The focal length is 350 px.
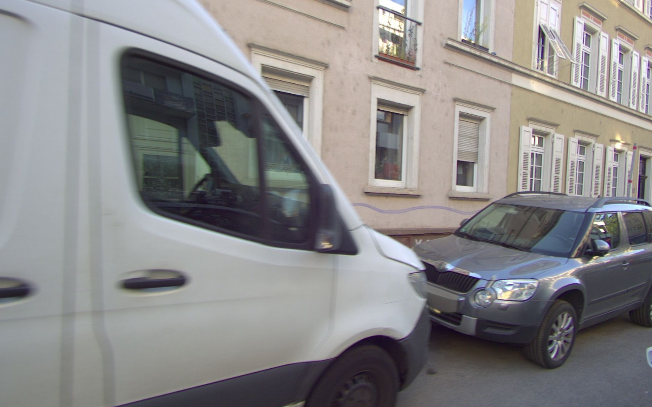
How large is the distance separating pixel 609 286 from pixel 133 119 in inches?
196

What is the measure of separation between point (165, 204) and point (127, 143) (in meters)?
0.30

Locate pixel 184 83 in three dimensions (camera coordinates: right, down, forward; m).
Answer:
(-0.65, -0.53, 1.62)

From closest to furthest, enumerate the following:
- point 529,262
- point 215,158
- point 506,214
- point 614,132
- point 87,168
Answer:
point 87,168
point 215,158
point 529,262
point 506,214
point 614,132

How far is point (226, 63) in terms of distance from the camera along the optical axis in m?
1.42

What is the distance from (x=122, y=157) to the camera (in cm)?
134

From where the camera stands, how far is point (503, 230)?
207 inches

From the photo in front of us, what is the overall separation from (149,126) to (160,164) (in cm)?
15

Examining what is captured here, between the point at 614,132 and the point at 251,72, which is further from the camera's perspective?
the point at 614,132

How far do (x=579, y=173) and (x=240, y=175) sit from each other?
13558 millimetres

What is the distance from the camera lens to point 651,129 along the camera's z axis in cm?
1454

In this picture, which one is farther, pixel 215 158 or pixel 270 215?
pixel 270 215

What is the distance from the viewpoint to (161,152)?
1446 mm

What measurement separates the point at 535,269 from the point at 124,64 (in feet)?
11.8

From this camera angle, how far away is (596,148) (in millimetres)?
12109

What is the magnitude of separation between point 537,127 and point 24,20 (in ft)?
38.0

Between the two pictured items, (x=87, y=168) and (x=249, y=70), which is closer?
(x=87, y=168)

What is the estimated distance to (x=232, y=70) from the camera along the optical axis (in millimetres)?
1410

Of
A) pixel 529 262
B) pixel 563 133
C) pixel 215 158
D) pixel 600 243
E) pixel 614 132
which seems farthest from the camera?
pixel 614 132

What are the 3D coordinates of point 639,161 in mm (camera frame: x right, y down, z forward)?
(12843, -1657, 14648)

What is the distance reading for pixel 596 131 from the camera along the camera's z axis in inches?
476

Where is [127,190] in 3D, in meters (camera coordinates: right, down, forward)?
(-0.75, -0.05, 1.33)

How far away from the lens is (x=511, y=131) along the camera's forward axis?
31.1ft
